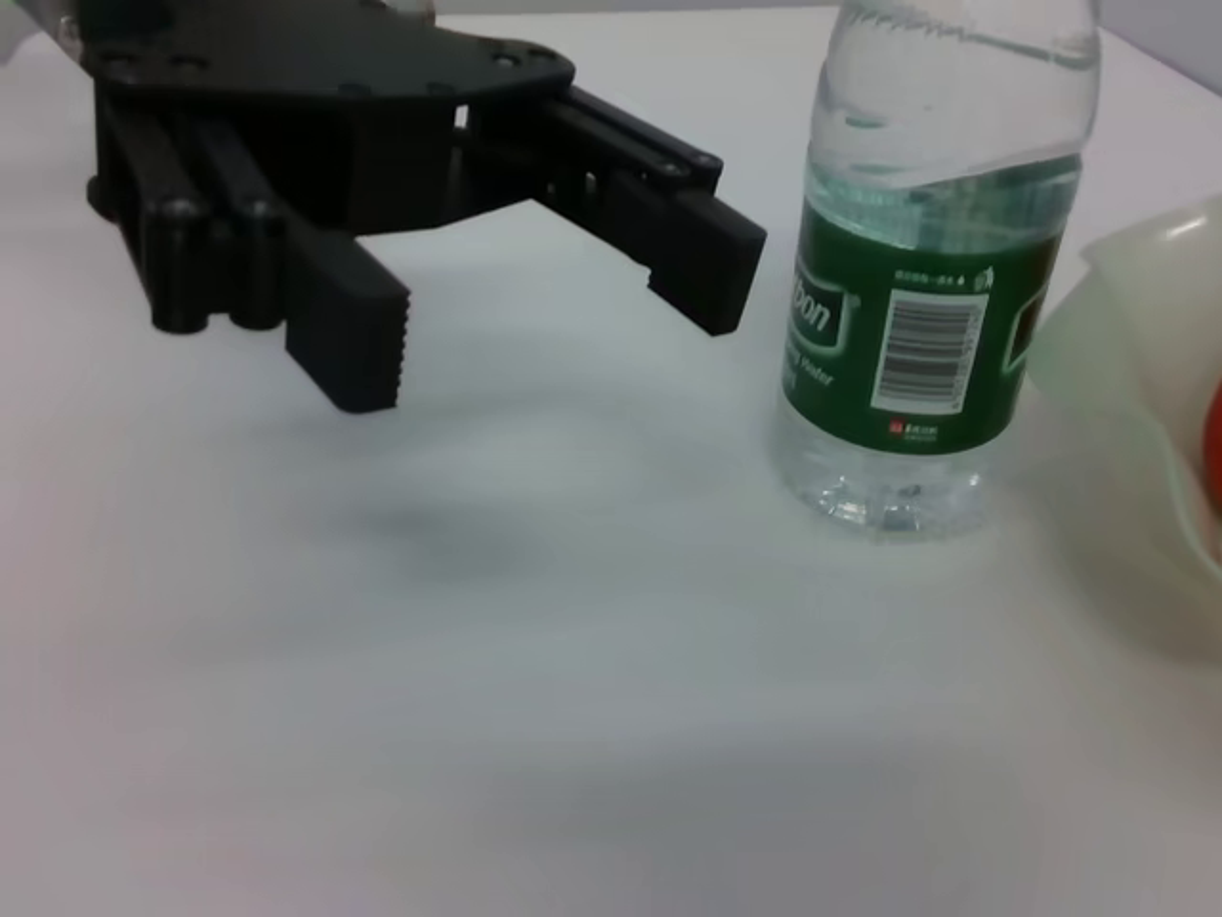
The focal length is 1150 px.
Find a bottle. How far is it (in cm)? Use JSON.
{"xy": [927, 325], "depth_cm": 25.8}
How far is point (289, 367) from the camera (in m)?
0.357
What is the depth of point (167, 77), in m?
0.177
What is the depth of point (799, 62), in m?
0.608
